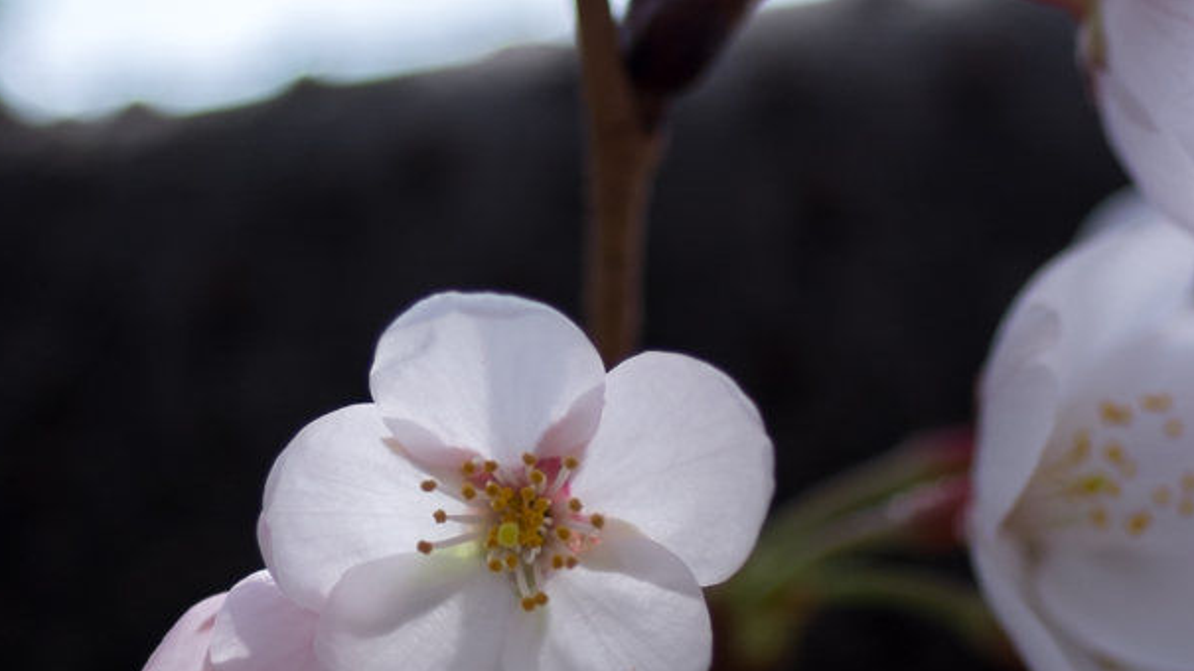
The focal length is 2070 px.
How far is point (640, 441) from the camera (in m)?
0.130
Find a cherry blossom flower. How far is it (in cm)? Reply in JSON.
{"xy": [520, 527], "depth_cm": 13.8}
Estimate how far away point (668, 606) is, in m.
0.127
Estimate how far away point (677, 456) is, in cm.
12.8
